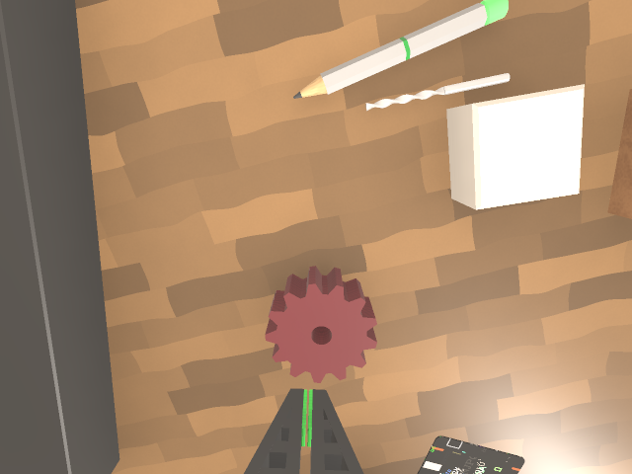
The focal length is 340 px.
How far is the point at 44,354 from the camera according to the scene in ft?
0.441

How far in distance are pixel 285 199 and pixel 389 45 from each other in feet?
0.240

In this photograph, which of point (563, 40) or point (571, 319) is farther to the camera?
point (571, 319)

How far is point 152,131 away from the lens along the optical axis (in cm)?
14.5

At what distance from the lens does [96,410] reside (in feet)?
0.549

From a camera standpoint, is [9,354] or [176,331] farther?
[176,331]

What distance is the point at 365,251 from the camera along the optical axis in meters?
0.160

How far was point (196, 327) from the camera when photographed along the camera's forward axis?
171 millimetres

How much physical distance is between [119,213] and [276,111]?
0.085 m

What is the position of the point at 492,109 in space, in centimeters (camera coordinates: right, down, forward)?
(6.0, -4.3, 11.6)

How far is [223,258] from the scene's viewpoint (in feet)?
0.528

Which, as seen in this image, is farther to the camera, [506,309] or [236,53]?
[506,309]

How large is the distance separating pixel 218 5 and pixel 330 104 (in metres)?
0.056

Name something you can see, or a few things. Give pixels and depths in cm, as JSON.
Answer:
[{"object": "gear", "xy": [325, 312], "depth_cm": 14.6}, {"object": "block", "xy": [516, 148], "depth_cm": 12.0}, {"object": "pencil", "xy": [407, 47], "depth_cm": 12.9}]

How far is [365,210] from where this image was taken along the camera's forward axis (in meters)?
0.154

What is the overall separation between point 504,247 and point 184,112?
154 millimetres

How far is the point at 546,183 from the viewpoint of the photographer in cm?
12.3

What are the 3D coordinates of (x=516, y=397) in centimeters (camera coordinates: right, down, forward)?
(10.7, 8.5, 18.2)
